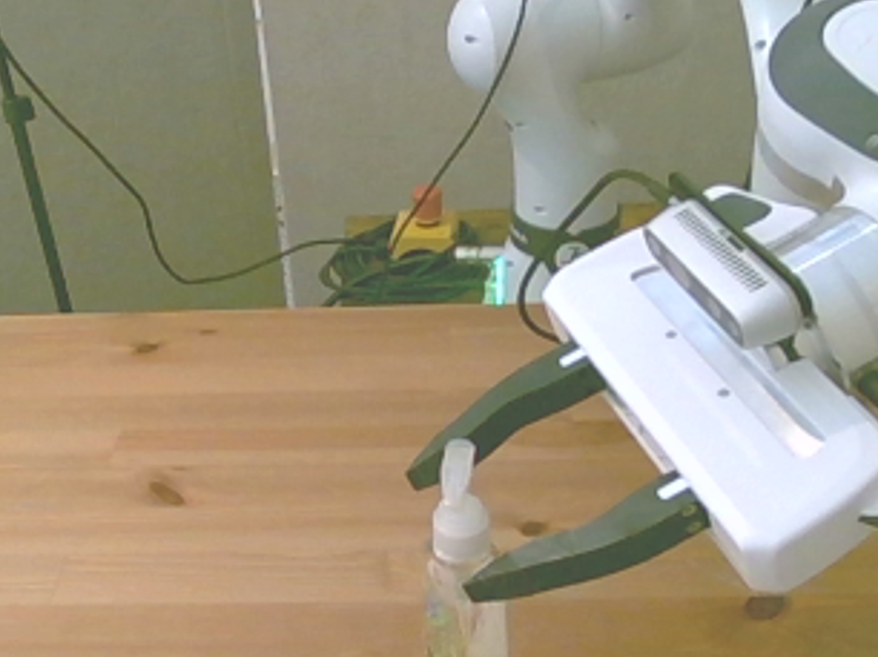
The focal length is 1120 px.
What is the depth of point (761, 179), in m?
0.572
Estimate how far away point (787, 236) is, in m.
0.491
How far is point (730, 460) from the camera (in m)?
0.452
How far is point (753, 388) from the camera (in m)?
0.475
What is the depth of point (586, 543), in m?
0.463
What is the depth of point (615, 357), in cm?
51.3
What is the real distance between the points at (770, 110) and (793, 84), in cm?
2.0
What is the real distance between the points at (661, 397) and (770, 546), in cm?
8.9
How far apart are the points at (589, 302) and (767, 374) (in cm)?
9.8
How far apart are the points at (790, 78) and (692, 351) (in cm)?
13.3
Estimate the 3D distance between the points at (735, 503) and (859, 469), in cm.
4.7
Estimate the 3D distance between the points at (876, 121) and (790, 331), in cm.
9.8
